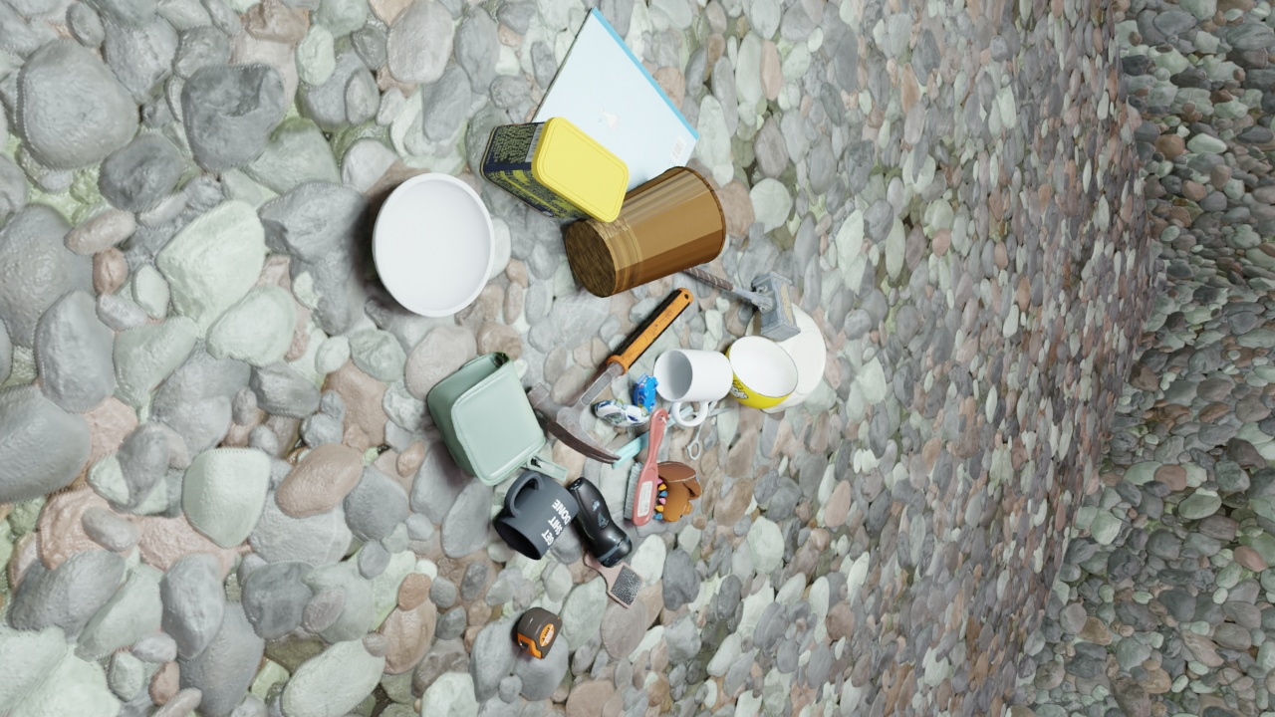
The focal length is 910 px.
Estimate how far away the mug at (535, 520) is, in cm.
110.1
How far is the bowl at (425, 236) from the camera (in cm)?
96.9
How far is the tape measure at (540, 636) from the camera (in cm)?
116.1
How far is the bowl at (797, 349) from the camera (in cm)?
150.2
